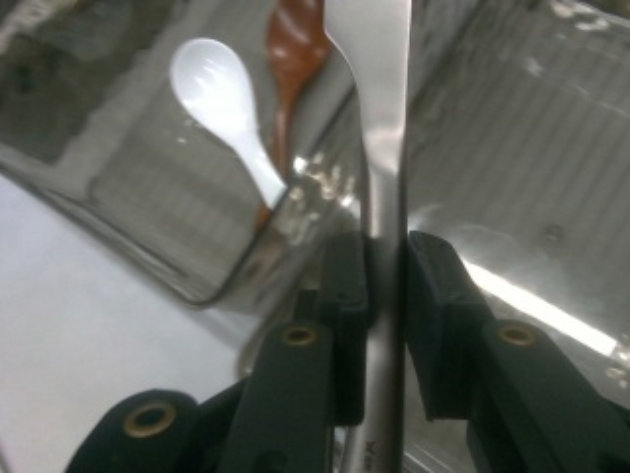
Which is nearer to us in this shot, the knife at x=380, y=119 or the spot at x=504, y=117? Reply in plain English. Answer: The knife at x=380, y=119 is in front.
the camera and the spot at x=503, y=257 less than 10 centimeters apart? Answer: no
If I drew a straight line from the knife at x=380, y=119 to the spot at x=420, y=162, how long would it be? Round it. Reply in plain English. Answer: approx 16 centimeters
